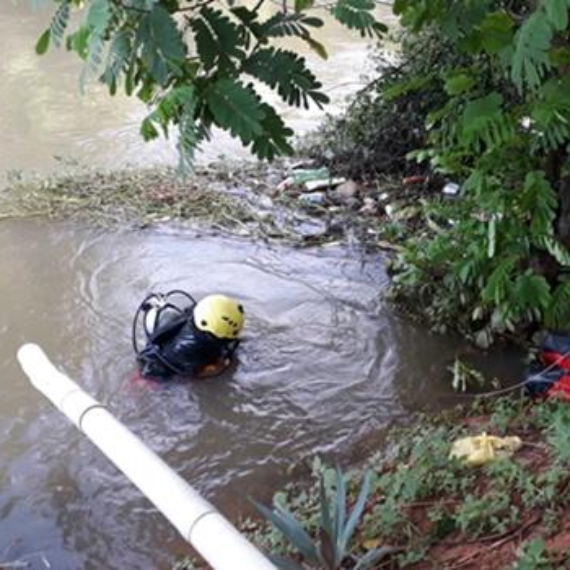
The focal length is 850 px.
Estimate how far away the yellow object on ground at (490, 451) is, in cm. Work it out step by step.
Edges: (448, 455), (523, 442)
Physical size ≈ 29.4 cm
Apparent size = √((523 − 448)² + (455 − 442)²) = 76 px
Depth = focal length × physical size / apparent size = 850 × 29.4 / 76 = 328.8 cm
